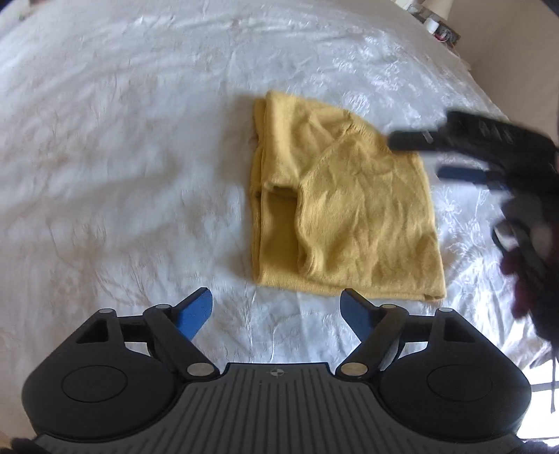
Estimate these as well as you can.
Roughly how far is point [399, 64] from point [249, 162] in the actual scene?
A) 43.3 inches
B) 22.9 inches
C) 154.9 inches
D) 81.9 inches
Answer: B
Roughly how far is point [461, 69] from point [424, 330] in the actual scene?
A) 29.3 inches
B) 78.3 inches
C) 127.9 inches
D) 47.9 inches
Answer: D
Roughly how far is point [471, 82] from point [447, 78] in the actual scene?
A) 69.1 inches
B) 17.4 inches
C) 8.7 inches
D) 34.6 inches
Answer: C
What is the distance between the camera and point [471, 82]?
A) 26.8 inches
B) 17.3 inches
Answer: A
